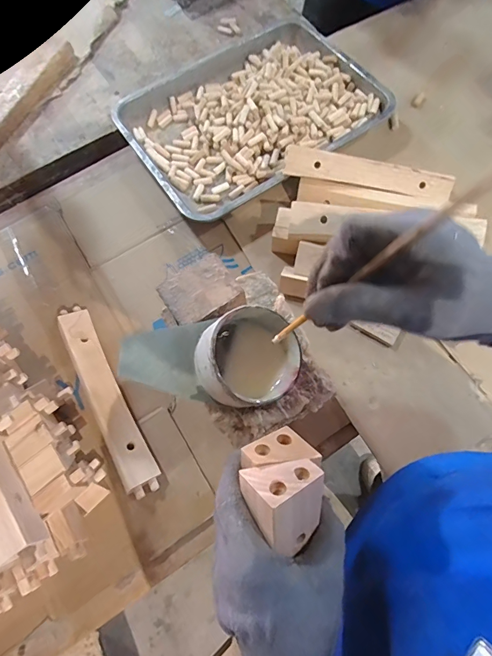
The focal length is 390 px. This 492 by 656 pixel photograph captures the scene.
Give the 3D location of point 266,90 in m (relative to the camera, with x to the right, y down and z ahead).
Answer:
(0.034, -0.392, 0.637)

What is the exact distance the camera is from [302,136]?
2.034 feet

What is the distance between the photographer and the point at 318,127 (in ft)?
2.034

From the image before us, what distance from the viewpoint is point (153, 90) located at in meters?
0.655

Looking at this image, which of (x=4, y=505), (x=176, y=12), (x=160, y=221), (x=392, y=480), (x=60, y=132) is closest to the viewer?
(x=4, y=505)

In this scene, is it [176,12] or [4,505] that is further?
[176,12]

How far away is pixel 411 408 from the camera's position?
0.486 meters

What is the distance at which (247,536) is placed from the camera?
230 millimetres

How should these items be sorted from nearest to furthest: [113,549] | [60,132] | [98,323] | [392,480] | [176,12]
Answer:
[392,480] < [113,549] < [98,323] < [60,132] < [176,12]

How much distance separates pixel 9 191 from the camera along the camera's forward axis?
0.648 meters

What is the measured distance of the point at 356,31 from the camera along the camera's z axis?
78.4 centimetres

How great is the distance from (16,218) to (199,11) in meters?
0.551

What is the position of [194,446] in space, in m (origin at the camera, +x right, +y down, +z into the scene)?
(-0.066, 0.152, 0.495)

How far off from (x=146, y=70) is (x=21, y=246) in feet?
1.353

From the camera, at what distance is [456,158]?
2.079 ft

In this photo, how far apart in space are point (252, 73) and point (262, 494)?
728 mm

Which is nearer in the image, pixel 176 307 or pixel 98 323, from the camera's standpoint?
pixel 176 307

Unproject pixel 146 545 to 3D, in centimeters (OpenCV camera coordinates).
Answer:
(-11.5, 25.3, 44.9)

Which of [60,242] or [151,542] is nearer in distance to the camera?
[151,542]

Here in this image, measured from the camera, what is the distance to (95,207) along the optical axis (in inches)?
24.78

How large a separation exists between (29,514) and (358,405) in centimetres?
37.4

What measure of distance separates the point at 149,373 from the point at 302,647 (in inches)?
8.28

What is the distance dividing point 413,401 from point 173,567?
35.0 cm
